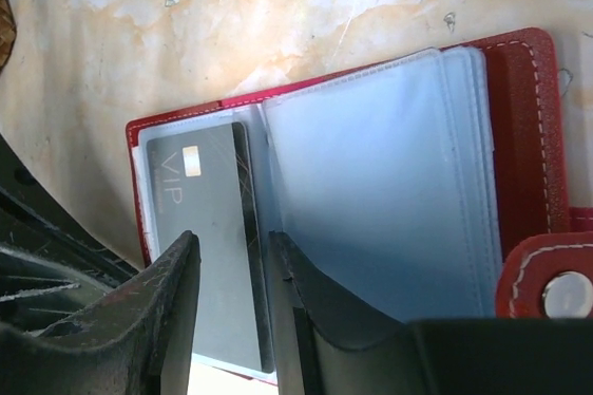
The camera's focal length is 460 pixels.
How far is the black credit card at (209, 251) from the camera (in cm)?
16.9
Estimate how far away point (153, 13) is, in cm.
19.0
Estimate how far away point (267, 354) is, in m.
0.16
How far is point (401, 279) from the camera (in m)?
0.12
